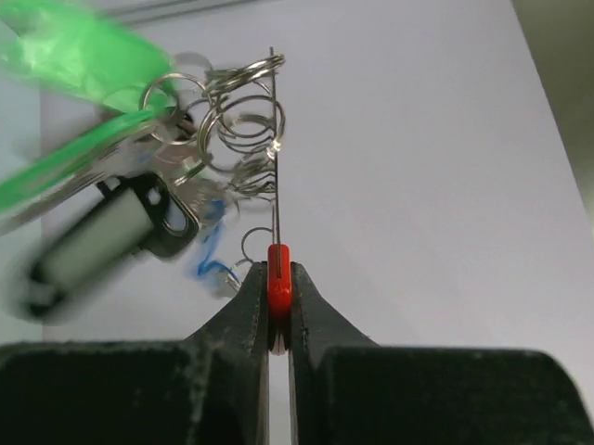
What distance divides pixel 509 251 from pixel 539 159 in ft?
0.56

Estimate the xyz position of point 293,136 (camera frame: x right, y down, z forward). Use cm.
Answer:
(-0.7, -15.4, 72.0)

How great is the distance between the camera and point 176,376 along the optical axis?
0.03m

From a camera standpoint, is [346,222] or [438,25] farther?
[438,25]

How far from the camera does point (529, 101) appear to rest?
707 mm

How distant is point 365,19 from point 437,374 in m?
0.84

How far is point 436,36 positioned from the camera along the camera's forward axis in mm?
747

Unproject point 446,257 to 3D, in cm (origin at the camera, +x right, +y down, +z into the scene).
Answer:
(24.2, 5.6, 65.6)

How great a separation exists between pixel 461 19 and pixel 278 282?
2.659ft

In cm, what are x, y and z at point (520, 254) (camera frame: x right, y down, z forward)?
(35.6, 5.1, 64.9)

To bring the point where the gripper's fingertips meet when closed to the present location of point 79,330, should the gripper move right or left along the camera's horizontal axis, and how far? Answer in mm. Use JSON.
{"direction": "left", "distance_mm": 367}

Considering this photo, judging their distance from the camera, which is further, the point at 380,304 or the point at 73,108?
the point at 73,108

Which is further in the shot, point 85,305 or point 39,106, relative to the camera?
point 39,106

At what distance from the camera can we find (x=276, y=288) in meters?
0.11

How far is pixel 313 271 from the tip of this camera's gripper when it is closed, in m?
0.52

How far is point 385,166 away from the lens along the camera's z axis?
2.285 ft

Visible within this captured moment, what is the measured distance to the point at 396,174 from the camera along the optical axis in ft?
2.27

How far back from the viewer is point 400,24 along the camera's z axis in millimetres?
757

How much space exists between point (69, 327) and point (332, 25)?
2.396 feet

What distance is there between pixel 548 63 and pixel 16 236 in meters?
1.69

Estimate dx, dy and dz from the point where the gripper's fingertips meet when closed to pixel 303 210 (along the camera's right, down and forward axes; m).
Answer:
(0.018, -0.038, 0.539)

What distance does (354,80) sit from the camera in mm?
737

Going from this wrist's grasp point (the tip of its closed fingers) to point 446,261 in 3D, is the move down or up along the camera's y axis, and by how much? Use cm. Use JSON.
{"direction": "down", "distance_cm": 4.6}

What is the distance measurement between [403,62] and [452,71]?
8.9 cm

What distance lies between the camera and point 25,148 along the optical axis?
69.3cm
